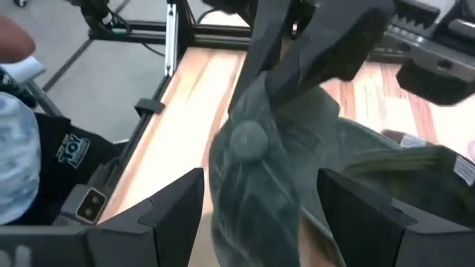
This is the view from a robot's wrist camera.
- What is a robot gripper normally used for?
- It is used for grasping, holding and moving objects.
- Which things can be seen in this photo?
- Dark grey-green fabric, a light wooden surface with a dark metal frame, black gripper parts, and a black item with white lettering on the left are in view.
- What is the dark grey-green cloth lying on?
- A light wooden tabletop
- Where's the point seen at 256,115 relative to you, gripper frame, all three ways?
- 0.3cm left, 2.6cm up and 0.8cm forward
